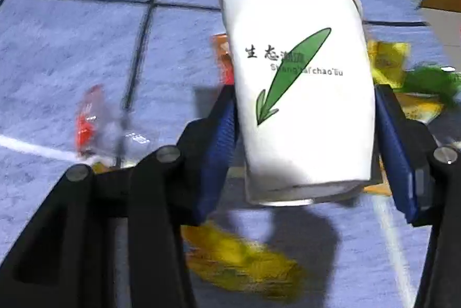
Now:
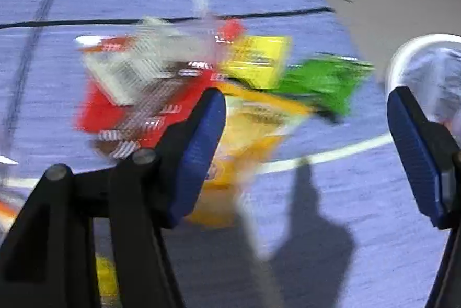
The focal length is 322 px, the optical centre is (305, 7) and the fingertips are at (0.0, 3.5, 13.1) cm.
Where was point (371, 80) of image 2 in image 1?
out of view
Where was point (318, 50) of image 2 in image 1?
[424, 59]
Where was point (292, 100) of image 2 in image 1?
[419, 99]
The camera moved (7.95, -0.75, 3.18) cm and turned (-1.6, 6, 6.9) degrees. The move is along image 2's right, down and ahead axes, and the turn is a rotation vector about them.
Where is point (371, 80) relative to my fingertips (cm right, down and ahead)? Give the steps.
Match in image 1: out of view, so can't triangulate
Estimated depth ≈ 27.3 cm
Right of the camera ≈ 5.9 cm
Down from the camera ≈ 6.4 cm
Offset = (right, down, depth) − fingertips = (5.9, 6.4, 27.3) − (0.0, 3.5, 13.1) = (5.9, 2.9, 14.2) cm
Is that point where the fingertips would close? no
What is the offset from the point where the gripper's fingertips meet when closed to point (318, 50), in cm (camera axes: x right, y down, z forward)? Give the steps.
Match in image 1: (424, 59)
Lens distortion: too large to triangulate
Estimated depth ≈ 29.0 cm
Right of the camera = (x − centre x) × depth / focal length = (318 − 305) × 29.0 / 322 = 1.2 cm
Down from the camera = (y − centre y) × depth / focal length = (50 − 7) × 29.0 / 322 = 3.9 cm
Offset = (right, down, depth) − fingertips = (1.2, 3.9, 29.0) − (0.0, 3.5, 13.1) = (1.2, 0.4, 15.9) cm
Is that point where the fingertips would close? no
